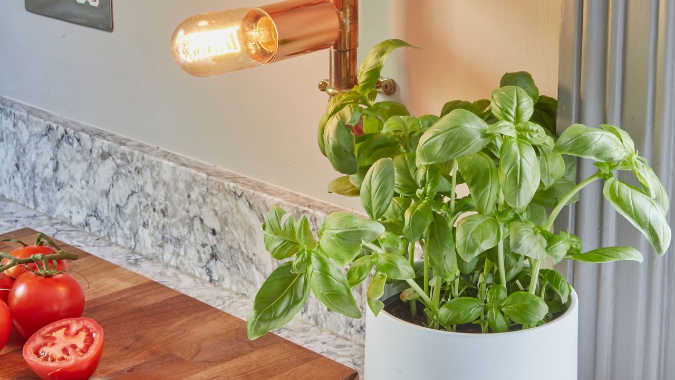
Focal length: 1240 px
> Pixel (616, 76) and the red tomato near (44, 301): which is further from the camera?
the red tomato near (44, 301)
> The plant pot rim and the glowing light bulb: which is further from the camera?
the glowing light bulb
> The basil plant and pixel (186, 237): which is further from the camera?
pixel (186, 237)
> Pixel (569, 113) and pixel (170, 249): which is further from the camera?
pixel (170, 249)
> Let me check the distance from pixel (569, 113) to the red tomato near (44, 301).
about 46.3 centimetres
